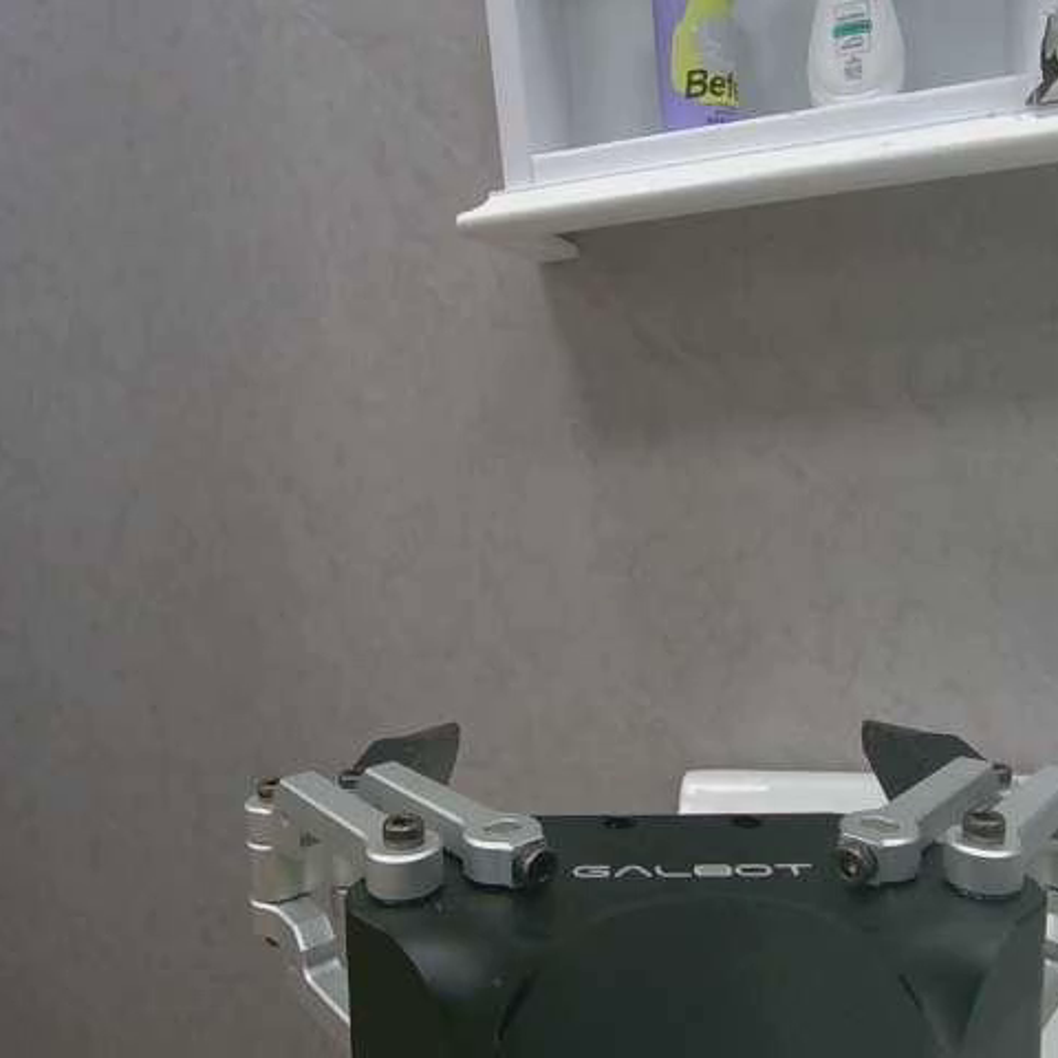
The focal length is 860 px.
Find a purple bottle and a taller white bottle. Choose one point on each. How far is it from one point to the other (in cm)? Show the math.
Purple bottle: at (686, 54), depth ≈ 47.2 cm
Taller white bottle: at (858, 38), depth ≈ 44.0 cm
Difference in the image plane ≈ 8.7 cm
Depth difference = 47.2 - 44.0 = 3.2 cm
Distance = sqrt(difference in the image plane^2 + depth difference^2) = sqrt(8.7^2 + 3.2^2) = 9.3 cm
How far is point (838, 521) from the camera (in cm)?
56.8
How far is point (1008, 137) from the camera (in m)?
0.400
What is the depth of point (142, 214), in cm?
66.0
